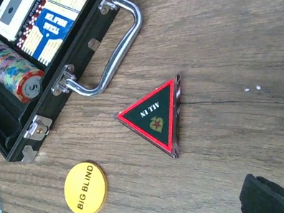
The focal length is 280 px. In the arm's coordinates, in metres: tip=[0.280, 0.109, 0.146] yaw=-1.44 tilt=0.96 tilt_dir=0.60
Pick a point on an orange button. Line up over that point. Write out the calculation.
Orange button: at (84, 188)
Spot straight below the gripper: (213, 199)
Error right in the image ≈ -0.113 m
Error up in the image ≈ 0.011 m
Image right, in the arm's axes = (cos(yaw), sin(yaw)) = (cos(-1.44), sin(-1.44)) = (0.130, -0.991)
Image up, in the arm's axes = (-sin(yaw), cos(yaw)) = (0.991, 0.130)
Move = error right * image right + error up * image up = -0.113 * (0.130, -0.991) + 0.011 * (0.991, 0.130) = (-0.004, 0.113) m
Target = tip + move = (0.280, 0.109) + (-0.004, 0.113) = (0.276, 0.222) m
Distance to move = sqrt((-0.004)^2 + 0.113^2) = 0.113 m
Already lined up (within 0.02 m)? 0.113 >= 0.02, so no
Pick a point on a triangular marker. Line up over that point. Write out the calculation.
Triangular marker: at (155, 114)
Spot straight below the gripper: (213, 199)
Error right in the image ≈ -0.035 m
Error up in the image ≈ 0.067 m
Image right, in the arm's axes = (cos(yaw), sin(yaw)) = (cos(-1.44), sin(-1.44)) = (0.130, -0.991)
Image up, in the arm's axes = (-sin(yaw), cos(yaw)) = (0.991, 0.130)
Move = error right * image right + error up * image up = -0.035 * (0.130, -0.991) + 0.067 * (0.991, 0.130) = (0.062, 0.043) m
Target = tip + move = (0.280, 0.109) + (0.062, 0.043) = (0.342, 0.152) m
Distance to move = sqrt(0.062^2 + 0.043^2) = 0.075 m
Already lined up (within 0.02 m)? 0.075 >= 0.02, so no
